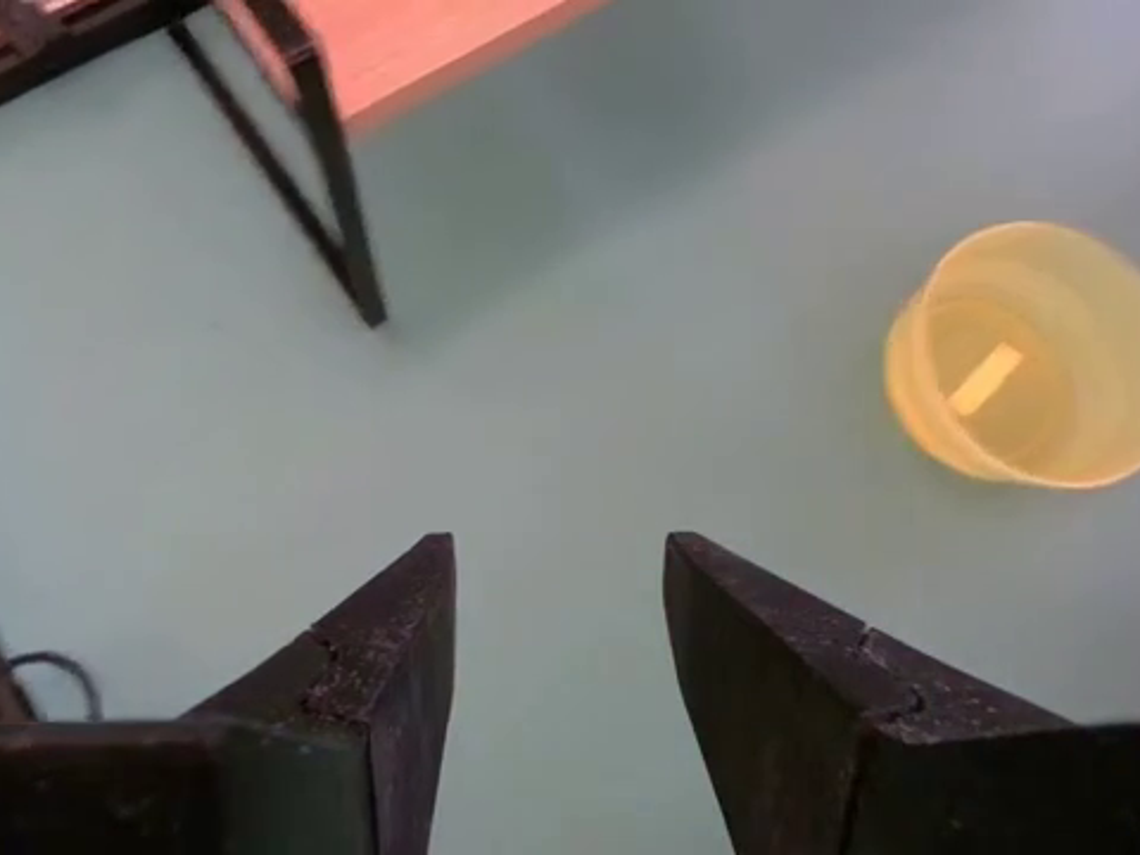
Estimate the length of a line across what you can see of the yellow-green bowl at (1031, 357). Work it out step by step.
True size ≈ 11.5 cm
Opposite edges: (1024, 482), (1052, 225)
Size in pixels = sqrt((1052 - 1024)^2 + (482 - 225)^2) = 259 px
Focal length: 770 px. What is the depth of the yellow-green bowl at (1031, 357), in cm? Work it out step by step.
Depth = focal length * true size / size in pixels = 770 * 11.5 / 259 = 34.2 cm
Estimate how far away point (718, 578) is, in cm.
8.9
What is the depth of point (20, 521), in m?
0.334
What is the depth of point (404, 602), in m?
0.082
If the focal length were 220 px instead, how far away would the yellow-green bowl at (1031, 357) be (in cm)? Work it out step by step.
Depth = focal length * true size / size in pixels = 220 * 11.5 / 259 = 9.8 cm
